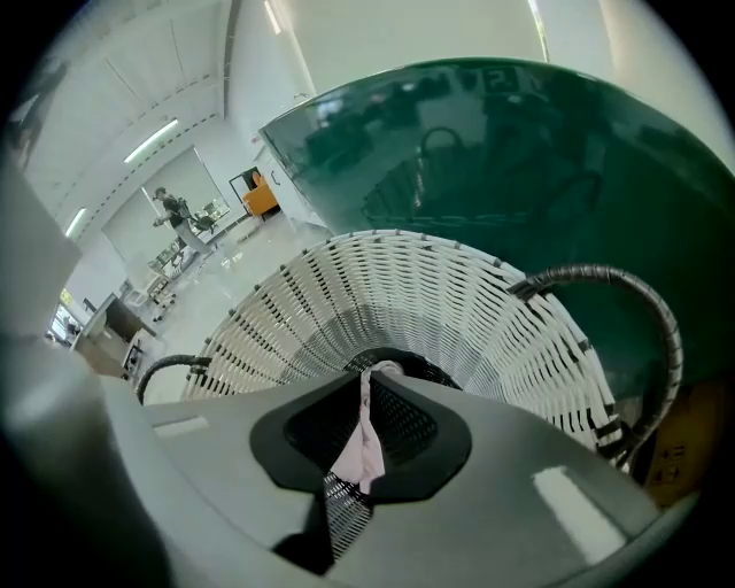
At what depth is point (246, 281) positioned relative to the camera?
125.5 cm

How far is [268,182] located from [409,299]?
1.636 meters

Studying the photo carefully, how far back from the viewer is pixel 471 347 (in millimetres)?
204

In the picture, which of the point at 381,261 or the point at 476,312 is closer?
the point at 476,312

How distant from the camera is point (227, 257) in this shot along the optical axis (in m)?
1.931

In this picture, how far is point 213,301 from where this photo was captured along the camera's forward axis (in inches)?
50.00

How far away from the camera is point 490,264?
125 mm

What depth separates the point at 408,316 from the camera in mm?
285

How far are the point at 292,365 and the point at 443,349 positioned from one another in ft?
0.859

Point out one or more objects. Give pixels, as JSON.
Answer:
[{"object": "dark green bathtub", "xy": [552, 149]}, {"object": "pink cloth", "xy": [365, 443]}]

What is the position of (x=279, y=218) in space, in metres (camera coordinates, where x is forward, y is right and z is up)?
(2.191, -1.220, 0.951)

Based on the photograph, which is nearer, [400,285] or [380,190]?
[380,190]

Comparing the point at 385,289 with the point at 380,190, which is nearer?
the point at 380,190

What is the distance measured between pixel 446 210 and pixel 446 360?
0.245m

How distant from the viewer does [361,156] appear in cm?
17.5

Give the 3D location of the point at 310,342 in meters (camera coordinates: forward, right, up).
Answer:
(0.304, -0.104, -0.103)

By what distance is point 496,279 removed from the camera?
4.93 inches
